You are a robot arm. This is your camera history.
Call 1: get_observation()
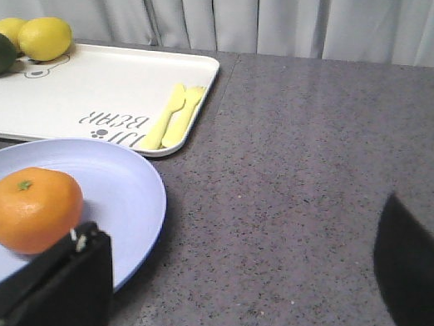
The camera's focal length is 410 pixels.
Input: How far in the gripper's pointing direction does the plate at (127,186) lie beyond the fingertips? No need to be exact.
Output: 27 centimeters
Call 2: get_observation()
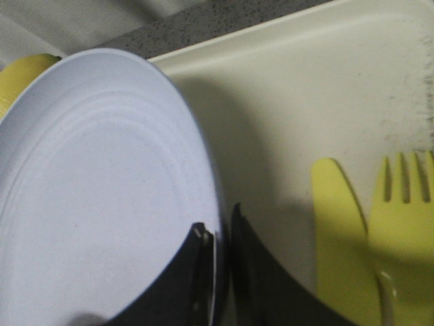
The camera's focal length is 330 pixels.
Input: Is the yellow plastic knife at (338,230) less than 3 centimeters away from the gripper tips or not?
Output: No
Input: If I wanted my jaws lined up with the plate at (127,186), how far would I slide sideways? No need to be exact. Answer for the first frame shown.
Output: 11 centimeters to the left
